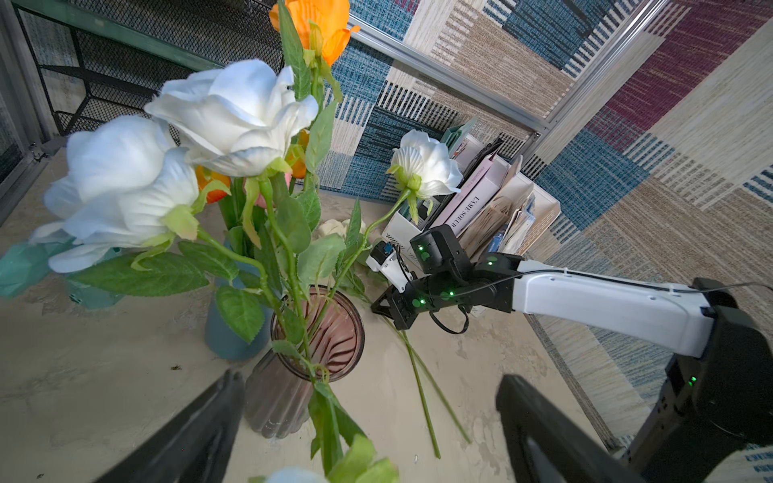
(1) Give the horizontal offset in the image from the fingertips to the blue vase at pixel (221, 344). In cm, please. Positive means right.
Solution: -21.3
(2) how far the purple vase at pixel (269, 395) from gripper fingers
In cm, please.
Solution: 28.4
(3) Going 13 cm along the direction the fingers point: short of the blue vase at pixel (221, 344) still? Yes or no?
Solution: Yes
